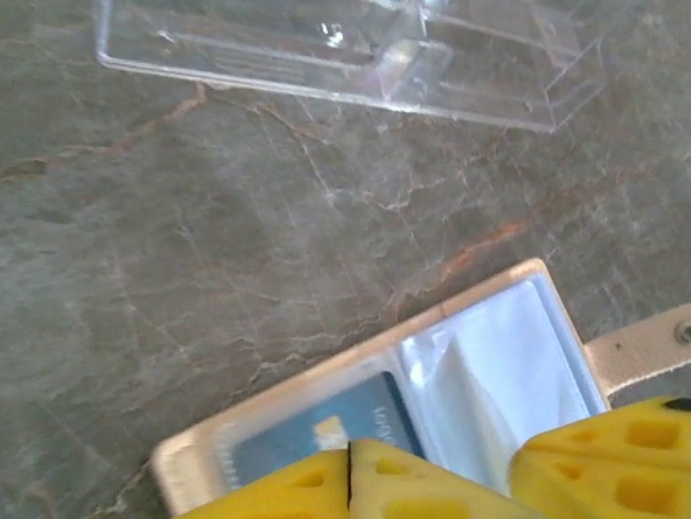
Straight-line distance, the credit card located at (317, 440) to the spot at (339, 63): 13.3 centimeters.
In camera coordinates, the credit card located at (317, 440) has a depth of 14.8 centimeters.
The direct distance between the spot at (589, 18) and the spot at (198, 179) works out to 25.8 centimeters.
From where the picture was taken, the spot at (37, 204) is about 13.7 centimeters away.
The spot at (410, 473) sits 7.7 centimeters from the camera.
